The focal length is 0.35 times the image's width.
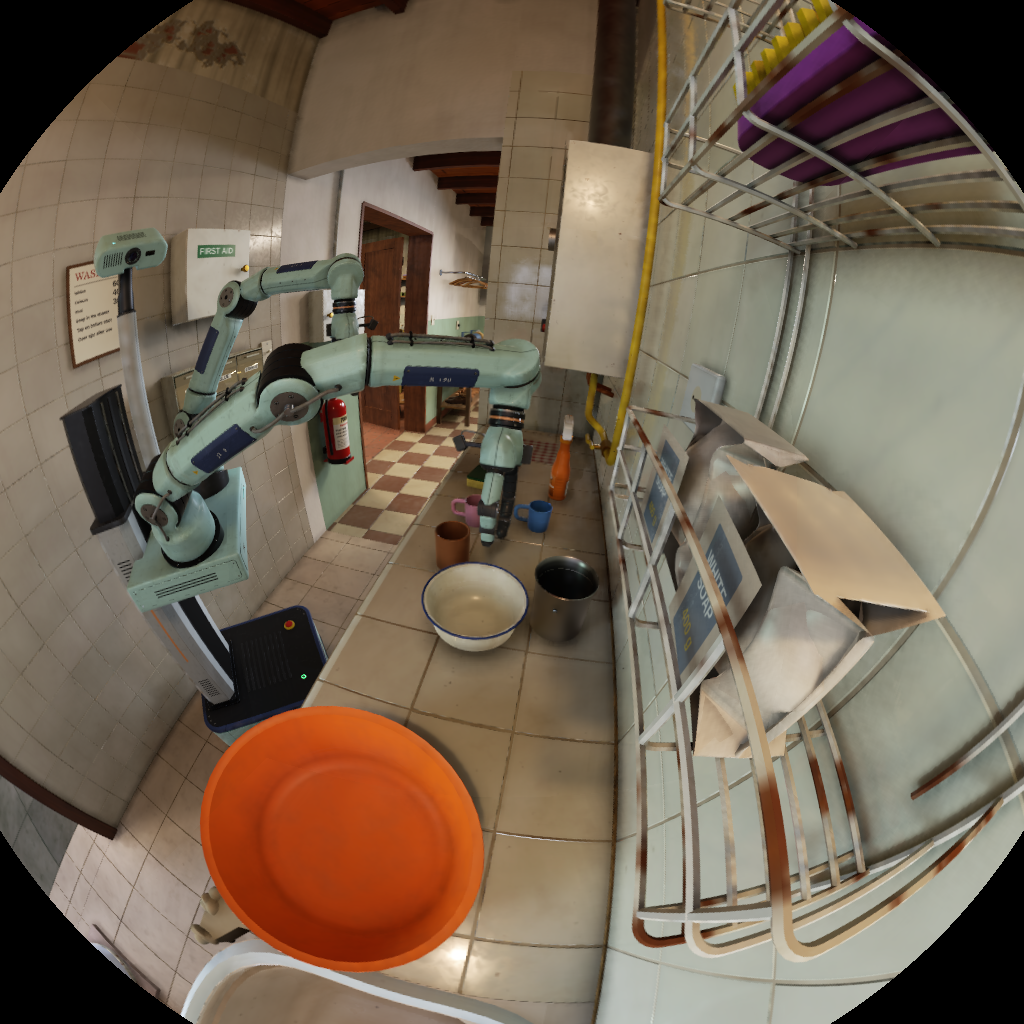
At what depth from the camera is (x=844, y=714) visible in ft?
0.341

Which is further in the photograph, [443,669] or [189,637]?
[189,637]

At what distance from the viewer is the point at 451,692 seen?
0.493m

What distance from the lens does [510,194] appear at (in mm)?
993

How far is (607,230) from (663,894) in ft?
3.548

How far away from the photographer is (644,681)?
0.406m

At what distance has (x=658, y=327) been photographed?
1.882ft

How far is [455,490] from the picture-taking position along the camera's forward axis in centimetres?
100.3

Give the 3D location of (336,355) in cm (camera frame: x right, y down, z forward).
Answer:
(-23.6, -21.0, 41.8)

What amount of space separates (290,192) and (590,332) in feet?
5.515

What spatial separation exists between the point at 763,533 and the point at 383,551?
2165mm

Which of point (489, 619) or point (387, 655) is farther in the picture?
point (489, 619)

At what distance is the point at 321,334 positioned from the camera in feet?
5.222

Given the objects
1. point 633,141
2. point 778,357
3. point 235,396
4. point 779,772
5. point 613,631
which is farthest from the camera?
point 633,141

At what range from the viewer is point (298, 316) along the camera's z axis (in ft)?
4.808

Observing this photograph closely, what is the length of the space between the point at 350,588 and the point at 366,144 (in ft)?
7.157

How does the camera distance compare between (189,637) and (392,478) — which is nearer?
(189,637)

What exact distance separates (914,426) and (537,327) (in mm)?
1358

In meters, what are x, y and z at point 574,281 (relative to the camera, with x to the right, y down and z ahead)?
(0.144, -0.532, 0.714)

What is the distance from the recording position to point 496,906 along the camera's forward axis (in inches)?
9.17

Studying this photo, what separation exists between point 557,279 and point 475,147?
1.022 meters

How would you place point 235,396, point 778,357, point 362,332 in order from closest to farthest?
1. point 778,357
2. point 235,396
3. point 362,332

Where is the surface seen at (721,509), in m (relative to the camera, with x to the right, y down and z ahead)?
(0.074, -0.001, 0.113)
